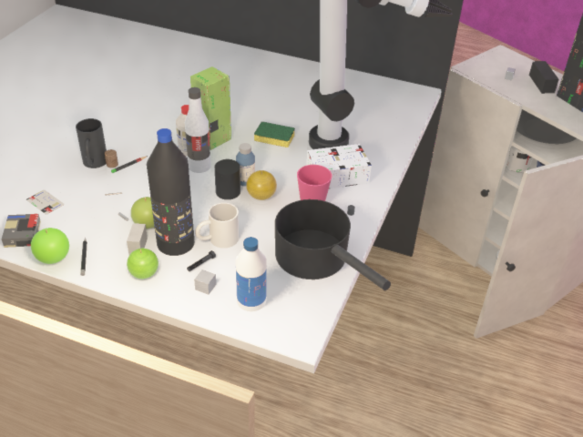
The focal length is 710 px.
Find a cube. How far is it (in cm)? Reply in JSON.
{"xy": [205, 281], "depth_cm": 152.5}
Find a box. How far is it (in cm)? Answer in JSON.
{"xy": [20, 229], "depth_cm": 164.0}
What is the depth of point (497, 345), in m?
2.389
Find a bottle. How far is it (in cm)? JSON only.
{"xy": [170, 196], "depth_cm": 151.4}
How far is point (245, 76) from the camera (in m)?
2.246
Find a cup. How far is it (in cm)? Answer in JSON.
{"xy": [313, 177], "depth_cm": 177.6}
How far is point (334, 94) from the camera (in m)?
1.831
